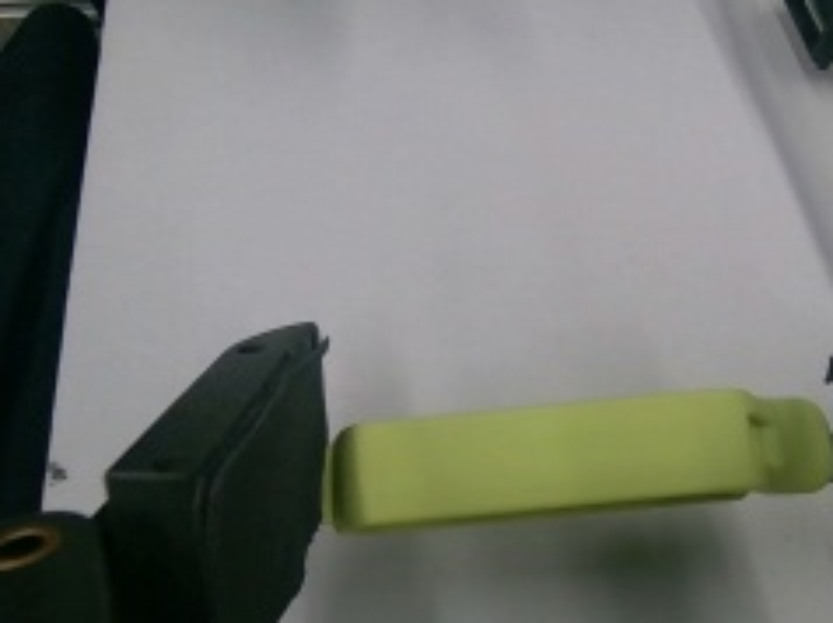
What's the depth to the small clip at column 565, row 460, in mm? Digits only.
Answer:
81
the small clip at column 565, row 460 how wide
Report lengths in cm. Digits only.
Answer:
1.1
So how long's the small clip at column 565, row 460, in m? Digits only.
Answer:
0.056
